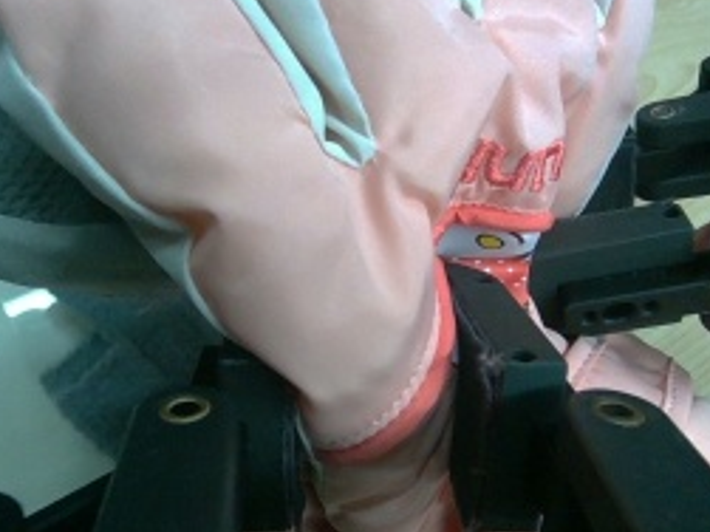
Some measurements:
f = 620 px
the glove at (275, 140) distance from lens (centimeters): 6.9
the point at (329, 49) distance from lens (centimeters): 7.3
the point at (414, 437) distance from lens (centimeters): 8.5
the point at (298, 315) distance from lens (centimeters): 7.4
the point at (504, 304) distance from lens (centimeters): 9.0
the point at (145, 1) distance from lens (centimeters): 6.3
